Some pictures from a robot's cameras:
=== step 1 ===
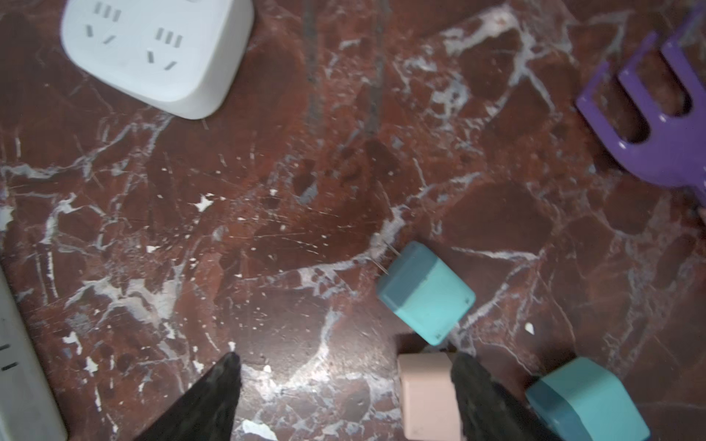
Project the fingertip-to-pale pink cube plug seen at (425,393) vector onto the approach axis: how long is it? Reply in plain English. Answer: To be level with the pale pink cube plug seen at (425,393), the gripper must still advance 2.8 centimetres.
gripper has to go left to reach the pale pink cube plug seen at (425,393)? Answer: no
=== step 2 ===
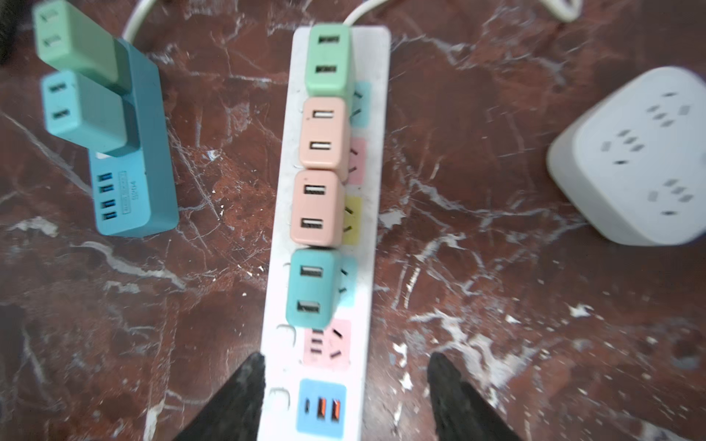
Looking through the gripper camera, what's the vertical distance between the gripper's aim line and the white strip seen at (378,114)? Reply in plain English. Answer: The end-effector-frame vertical offset from the gripper line to the white strip seen at (378,114) comes out to 7.1 centimetres up.
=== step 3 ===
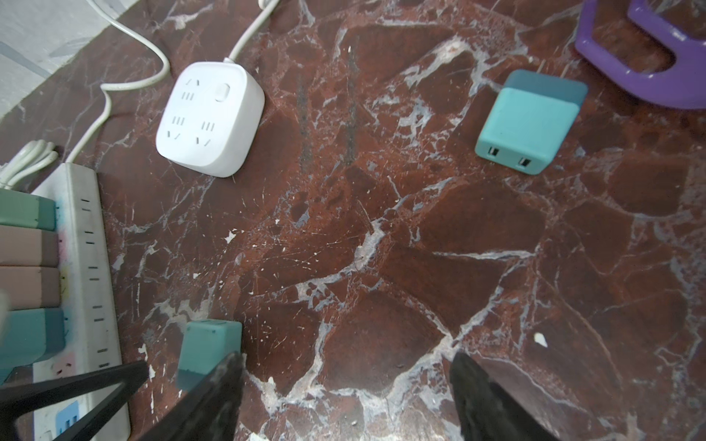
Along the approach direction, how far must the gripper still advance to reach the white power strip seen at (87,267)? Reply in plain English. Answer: The approach-axis offset between the TCP and the white power strip seen at (87,267) is 15.7 centimetres.
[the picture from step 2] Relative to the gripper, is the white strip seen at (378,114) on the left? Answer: no
